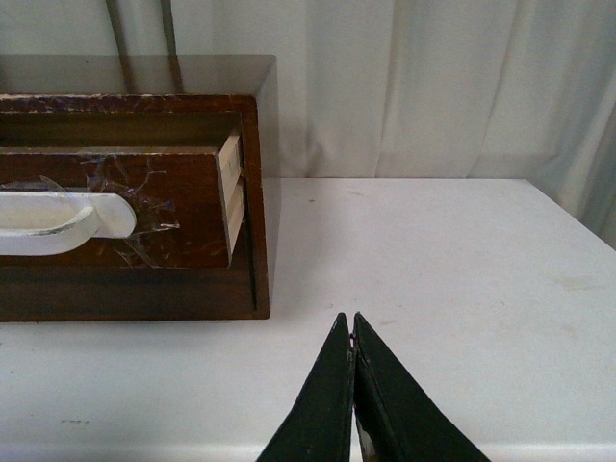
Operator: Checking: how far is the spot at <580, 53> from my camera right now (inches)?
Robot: 22.0 in from the camera.
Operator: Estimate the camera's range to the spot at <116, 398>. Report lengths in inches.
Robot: It's roughly 11.9 in from the lens.
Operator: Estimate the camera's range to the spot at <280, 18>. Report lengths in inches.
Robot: 20.9 in.
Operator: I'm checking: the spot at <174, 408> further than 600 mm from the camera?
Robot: no
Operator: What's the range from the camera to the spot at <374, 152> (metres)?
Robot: About 0.648 m from the camera.
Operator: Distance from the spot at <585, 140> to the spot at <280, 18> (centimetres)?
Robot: My estimate is 52.0 cm.
